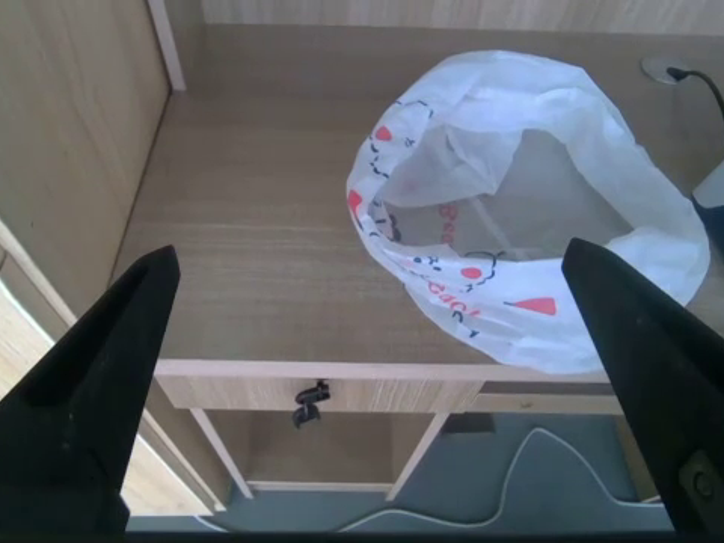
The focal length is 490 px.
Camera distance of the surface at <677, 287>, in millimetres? Roughly 319 mm from the viewpoint.
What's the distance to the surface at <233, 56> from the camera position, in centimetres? 59.5 cm, roughly.
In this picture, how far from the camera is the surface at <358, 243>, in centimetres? Approximately 44.7 cm.
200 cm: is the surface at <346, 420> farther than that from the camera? Nope
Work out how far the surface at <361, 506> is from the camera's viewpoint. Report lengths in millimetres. Close to 971 mm.
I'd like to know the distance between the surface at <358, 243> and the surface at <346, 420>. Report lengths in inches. Around 23.0 in.
